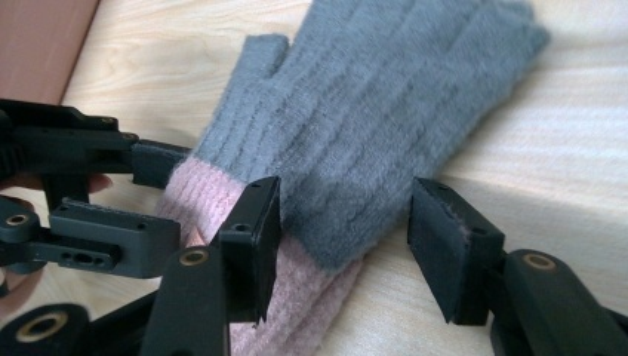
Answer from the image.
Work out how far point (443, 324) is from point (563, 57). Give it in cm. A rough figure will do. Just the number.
9
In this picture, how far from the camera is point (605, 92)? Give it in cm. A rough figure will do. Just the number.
9
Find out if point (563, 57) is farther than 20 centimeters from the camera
No
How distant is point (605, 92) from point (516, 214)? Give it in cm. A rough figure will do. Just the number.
4
